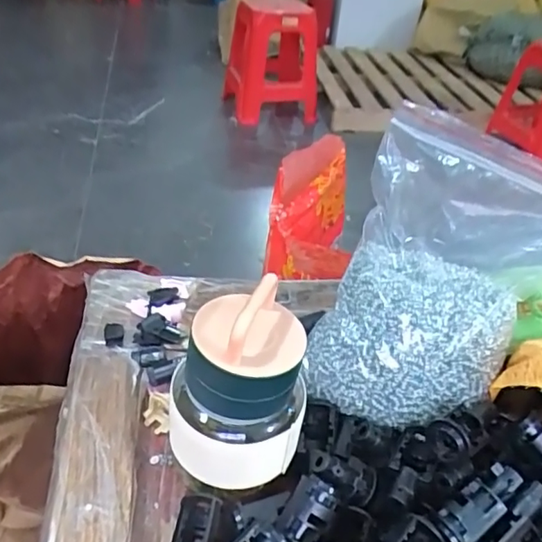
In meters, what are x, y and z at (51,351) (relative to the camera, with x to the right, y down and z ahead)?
(-0.329, 0.121, 0.810)

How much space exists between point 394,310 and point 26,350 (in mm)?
640

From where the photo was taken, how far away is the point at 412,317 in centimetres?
32.4

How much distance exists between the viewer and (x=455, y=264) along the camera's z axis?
1.210 feet

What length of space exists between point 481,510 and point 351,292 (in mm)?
146

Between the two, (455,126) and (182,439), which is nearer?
(182,439)

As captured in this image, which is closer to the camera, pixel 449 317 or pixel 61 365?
pixel 449 317

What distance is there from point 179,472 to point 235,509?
0.05m

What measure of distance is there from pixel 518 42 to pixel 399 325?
260.3 cm

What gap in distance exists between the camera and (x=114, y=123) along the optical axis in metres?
2.63

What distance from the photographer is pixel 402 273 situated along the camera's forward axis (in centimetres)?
35.6

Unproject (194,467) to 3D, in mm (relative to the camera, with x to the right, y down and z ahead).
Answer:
(-43, 110, 301)

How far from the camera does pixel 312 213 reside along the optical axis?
2.382ft

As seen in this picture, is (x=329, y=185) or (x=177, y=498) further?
(x=329, y=185)

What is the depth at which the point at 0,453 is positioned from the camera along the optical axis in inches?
23.79

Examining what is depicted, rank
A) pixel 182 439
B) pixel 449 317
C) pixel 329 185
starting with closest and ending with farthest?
pixel 182 439 → pixel 449 317 → pixel 329 185

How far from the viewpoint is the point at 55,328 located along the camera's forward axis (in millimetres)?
797

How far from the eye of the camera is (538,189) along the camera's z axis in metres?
0.35

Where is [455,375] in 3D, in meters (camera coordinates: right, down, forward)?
(0.111, 0.063, 0.324)

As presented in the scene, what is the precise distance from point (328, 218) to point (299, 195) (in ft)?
0.37

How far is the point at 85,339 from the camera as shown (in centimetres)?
39.1

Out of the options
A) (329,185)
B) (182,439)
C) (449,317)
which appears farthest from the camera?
(329,185)

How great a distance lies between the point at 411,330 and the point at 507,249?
0.09 m
